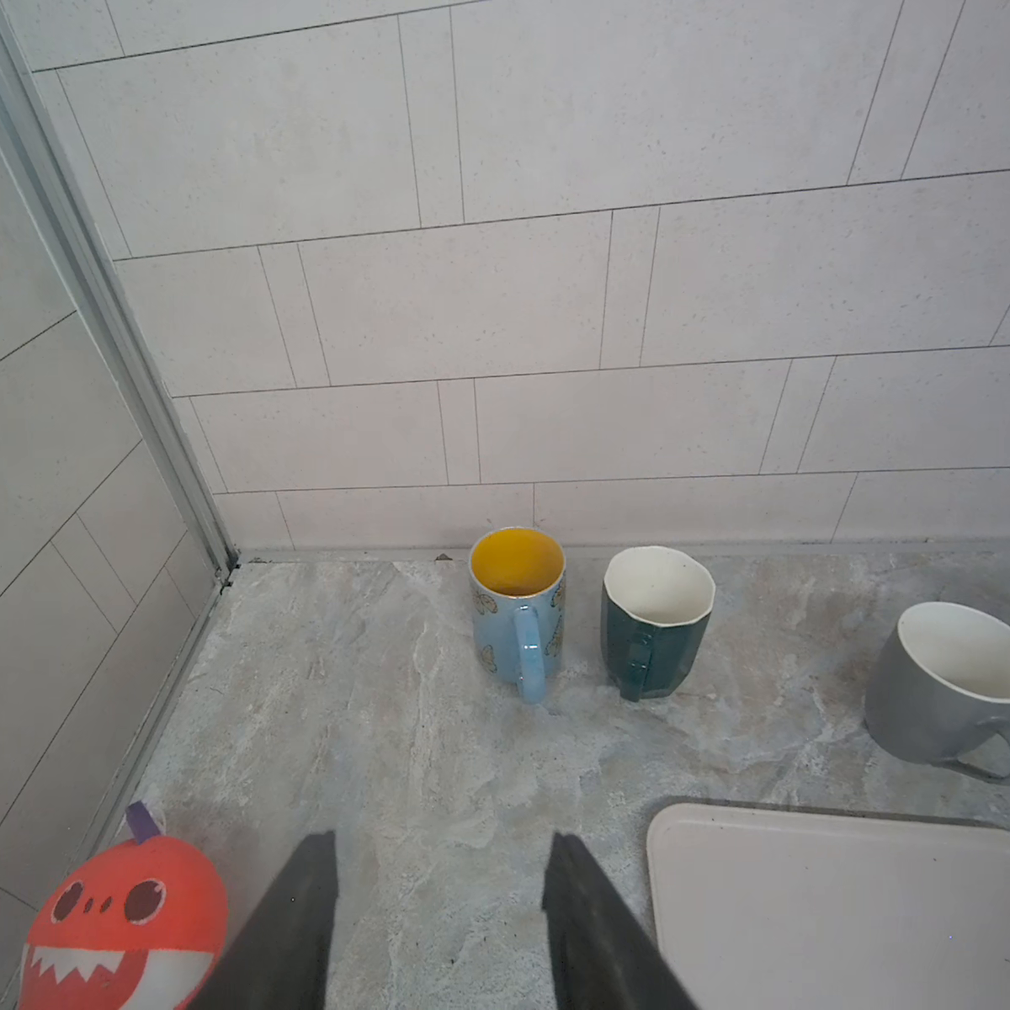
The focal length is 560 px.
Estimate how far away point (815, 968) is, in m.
0.36
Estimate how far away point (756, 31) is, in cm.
38.6
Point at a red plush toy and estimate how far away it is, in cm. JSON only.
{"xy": [125, 938], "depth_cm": 33.1}
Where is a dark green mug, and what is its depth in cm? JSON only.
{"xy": [659, 587], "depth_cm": 48.3}
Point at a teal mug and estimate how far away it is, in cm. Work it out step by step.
Position in the image: (518, 562)
Opposite edges: (474, 617), (563, 614)
Apparent size = √((563 - 474)² + (617 - 614)²) = 89 px
True size ≈ 7.6 cm
Distance from the camera = focal length × true size / apparent size = 560 × 7.6 / 89 = 47.8 cm
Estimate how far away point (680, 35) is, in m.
0.39
